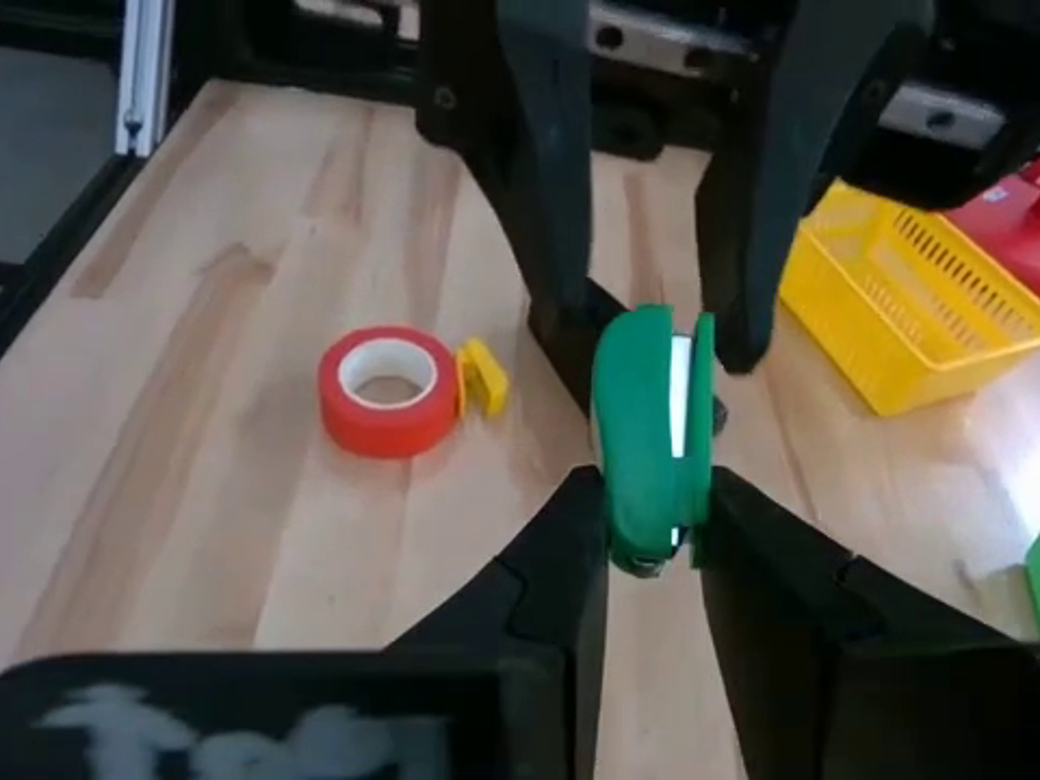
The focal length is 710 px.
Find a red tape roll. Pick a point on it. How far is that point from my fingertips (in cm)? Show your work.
Where the fingertips would meet: at (665, 510), depth ≈ 10.9 cm
Red tape roll: at (373, 430), depth ≈ 30.2 cm
Forward = object depth - fingertip depth = 30.2 - 10.9 = 19.3 cm
Right of the fingertips ≈ -10.6 cm
Down from the fingertips ≈ -0.1 cm
Total distance = √(forward² + right² + down²) = √(19.3² + (-10.6)² + (-0.1)²) = 22.0 cm
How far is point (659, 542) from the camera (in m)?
0.092
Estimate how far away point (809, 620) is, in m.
0.064
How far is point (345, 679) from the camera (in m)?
0.035
